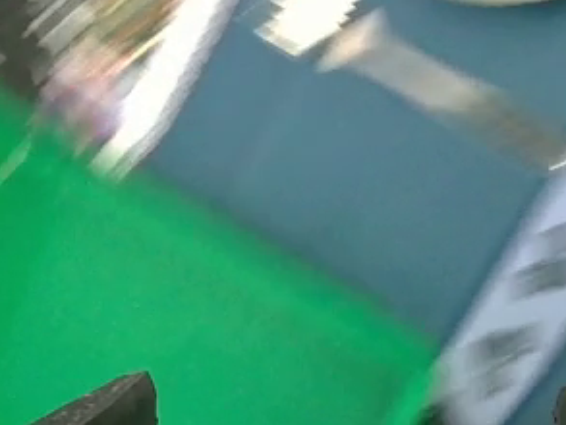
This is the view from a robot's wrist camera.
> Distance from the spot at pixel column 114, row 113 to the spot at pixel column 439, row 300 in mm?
255
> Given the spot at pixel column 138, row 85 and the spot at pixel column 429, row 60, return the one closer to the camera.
spot at pixel column 429, row 60
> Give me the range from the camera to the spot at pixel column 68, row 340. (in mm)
519
